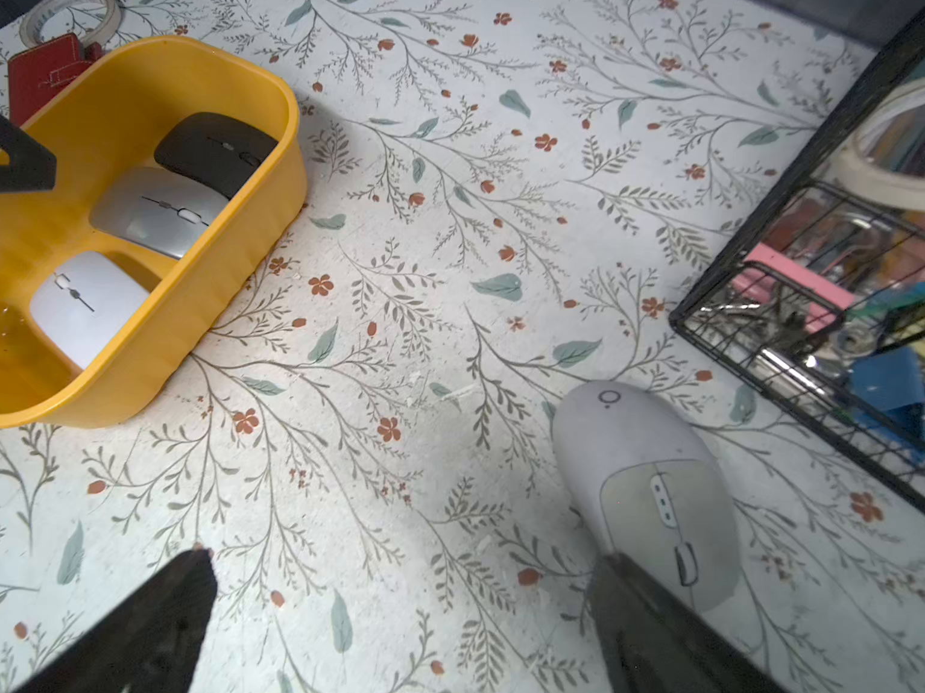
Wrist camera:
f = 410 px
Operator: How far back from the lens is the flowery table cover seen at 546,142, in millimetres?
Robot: About 311 mm.
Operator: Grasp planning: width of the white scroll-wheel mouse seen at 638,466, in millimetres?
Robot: About 64 mm.
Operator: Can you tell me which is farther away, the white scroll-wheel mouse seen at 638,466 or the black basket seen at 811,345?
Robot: The black basket.
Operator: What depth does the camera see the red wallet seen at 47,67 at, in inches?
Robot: About 13.7 in.
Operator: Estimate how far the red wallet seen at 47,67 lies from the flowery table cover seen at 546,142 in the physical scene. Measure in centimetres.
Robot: About 42.5 cm.
